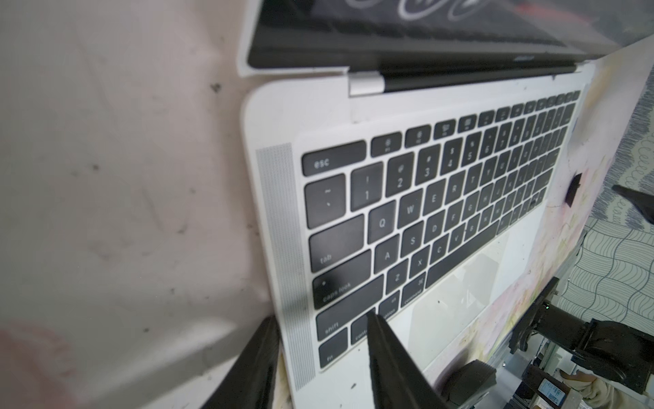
For a straight-on approach to the laptop at (407, 130), shift the end effector 32 millimeters right and 71 millimeters up.
In the pointing direction, the distance still to close between the jaws and the laptop at (407, 130) is 26 millimeters.
